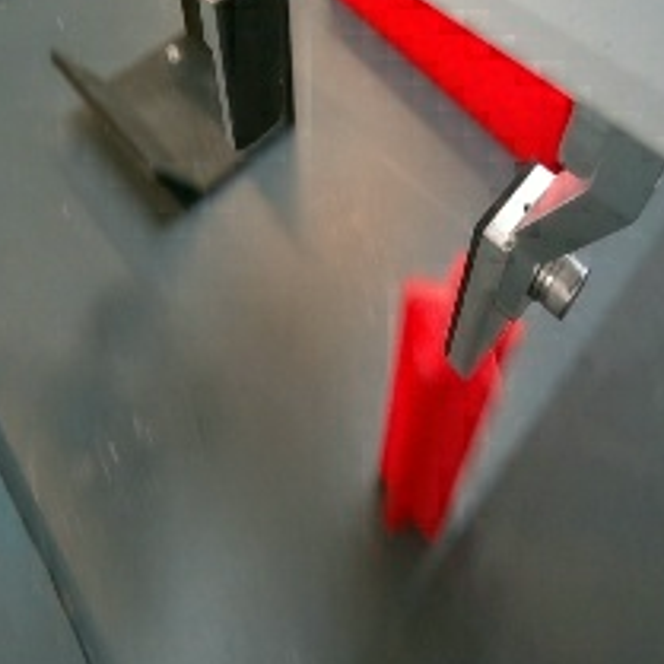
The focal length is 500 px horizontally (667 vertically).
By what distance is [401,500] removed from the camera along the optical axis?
0.665 feet

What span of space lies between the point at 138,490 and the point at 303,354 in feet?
0.305

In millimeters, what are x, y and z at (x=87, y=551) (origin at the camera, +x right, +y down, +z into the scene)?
(-107, 72, 216)

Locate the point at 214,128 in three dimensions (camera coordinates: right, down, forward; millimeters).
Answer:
(-79, -102, 328)

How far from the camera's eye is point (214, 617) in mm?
205

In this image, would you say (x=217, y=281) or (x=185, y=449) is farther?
(x=217, y=281)

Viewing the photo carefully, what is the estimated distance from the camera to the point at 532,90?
0.964ft

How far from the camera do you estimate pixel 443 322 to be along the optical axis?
143 mm

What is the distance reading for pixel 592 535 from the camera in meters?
0.170

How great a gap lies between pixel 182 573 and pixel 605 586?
0.161 metres

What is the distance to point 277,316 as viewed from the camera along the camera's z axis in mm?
269

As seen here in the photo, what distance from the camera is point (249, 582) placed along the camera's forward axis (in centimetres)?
21.1

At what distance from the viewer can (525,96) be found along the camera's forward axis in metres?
0.299

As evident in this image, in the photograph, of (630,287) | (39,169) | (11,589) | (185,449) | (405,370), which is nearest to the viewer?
(405,370)

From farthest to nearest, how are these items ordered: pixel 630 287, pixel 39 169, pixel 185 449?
1. pixel 39 169
2. pixel 630 287
3. pixel 185 449

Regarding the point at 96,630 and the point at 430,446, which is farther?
the point at 96,630

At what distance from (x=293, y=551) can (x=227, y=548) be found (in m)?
0.029

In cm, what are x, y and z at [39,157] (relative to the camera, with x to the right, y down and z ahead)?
(-19.6, -8.8, 32.6)

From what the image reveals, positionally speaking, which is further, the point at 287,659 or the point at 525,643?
the point at 287,659

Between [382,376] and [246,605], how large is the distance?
10.3 centimetres

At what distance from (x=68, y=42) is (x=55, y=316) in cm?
20.9

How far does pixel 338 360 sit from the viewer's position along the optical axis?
257mm

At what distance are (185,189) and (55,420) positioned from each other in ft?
0.426
